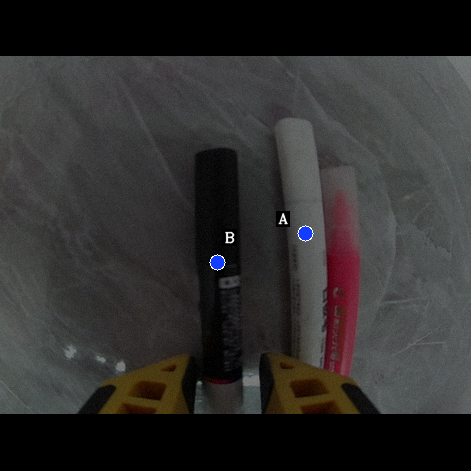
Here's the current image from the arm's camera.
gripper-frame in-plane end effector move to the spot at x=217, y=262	left 6 millimeters, then up 43 millimeters
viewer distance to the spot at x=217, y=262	78 millimeters
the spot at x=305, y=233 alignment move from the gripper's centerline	right 24 millimeters, then up 48 millimeters
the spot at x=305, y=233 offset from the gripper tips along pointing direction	18 millimeters
